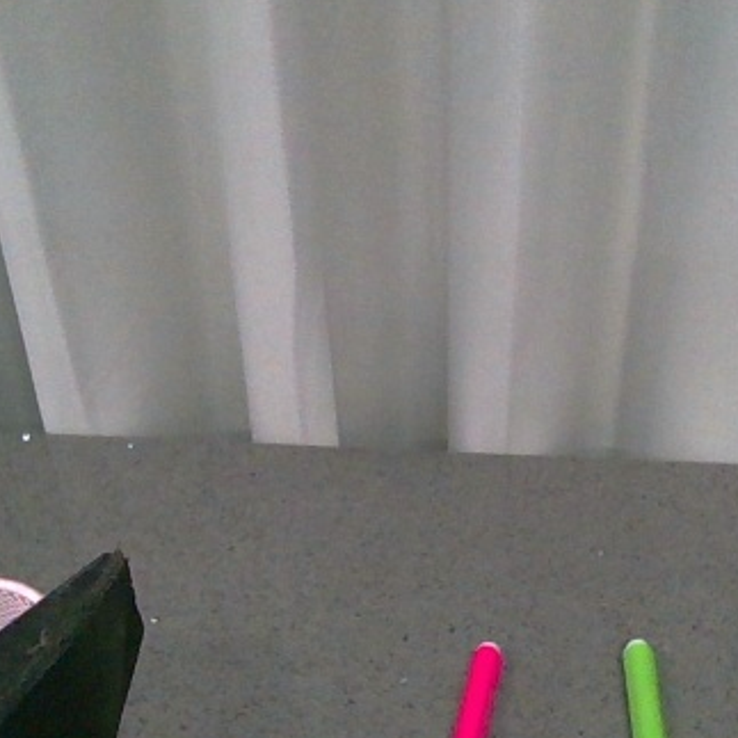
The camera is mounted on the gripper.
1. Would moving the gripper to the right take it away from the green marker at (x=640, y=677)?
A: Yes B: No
B
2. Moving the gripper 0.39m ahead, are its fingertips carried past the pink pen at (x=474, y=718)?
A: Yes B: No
A
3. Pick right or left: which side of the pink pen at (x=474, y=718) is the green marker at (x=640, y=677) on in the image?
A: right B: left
A
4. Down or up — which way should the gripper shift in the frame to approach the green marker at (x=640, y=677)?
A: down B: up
A
